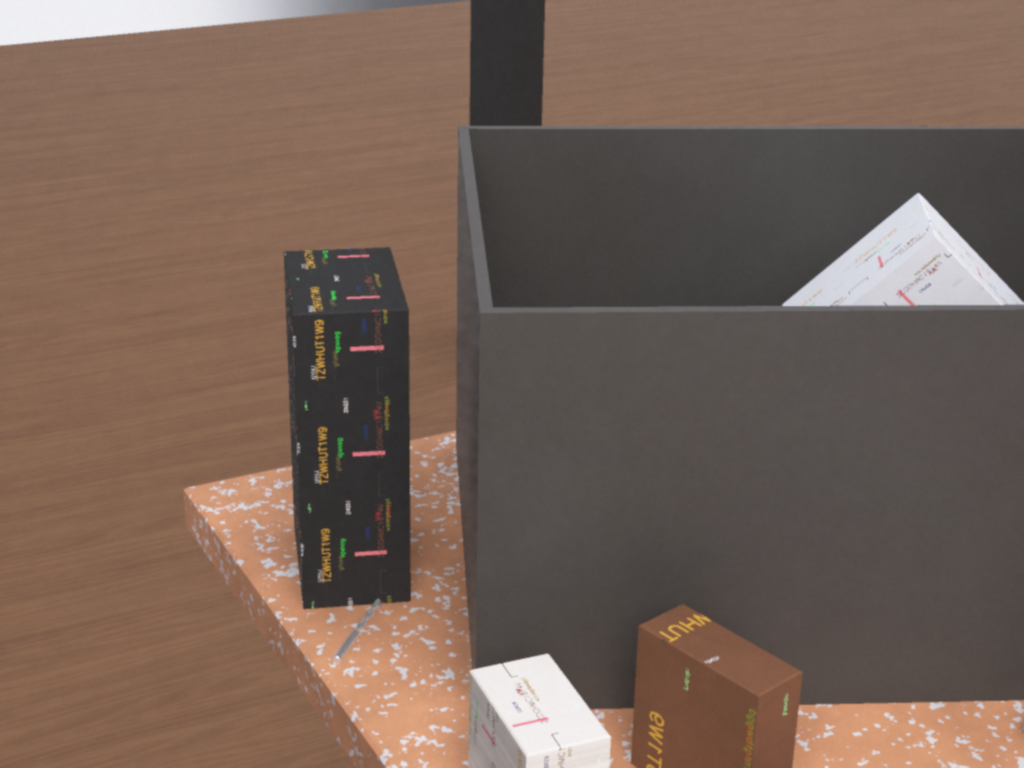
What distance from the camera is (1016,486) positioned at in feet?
2.79

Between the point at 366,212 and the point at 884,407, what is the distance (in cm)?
301.3

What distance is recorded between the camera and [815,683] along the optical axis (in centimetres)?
89.2

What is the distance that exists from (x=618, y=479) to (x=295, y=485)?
0.23 meters

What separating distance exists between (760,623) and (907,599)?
7.5 cm

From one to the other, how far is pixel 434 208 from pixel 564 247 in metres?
2.73

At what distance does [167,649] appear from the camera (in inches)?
87.67

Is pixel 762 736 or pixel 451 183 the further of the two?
pixel 451 183

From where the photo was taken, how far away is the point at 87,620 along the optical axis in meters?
2.29

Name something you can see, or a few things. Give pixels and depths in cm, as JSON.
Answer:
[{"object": "box", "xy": [349, 425], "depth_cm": 92.8}]

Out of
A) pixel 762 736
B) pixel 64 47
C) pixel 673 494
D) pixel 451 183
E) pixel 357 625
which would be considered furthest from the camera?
pixel 64 47

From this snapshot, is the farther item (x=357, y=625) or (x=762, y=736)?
(x=357, y=625)

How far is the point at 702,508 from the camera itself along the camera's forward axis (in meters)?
0.84

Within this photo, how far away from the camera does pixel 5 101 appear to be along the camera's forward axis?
4511 millimetres

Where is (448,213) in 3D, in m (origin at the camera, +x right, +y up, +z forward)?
(-0.138, 0.371, 3.780)

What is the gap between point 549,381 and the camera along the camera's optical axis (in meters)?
0.81

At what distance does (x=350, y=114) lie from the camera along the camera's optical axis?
4.46 metres

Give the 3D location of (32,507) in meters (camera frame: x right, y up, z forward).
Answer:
(-0.706, -0.182, 2.558)
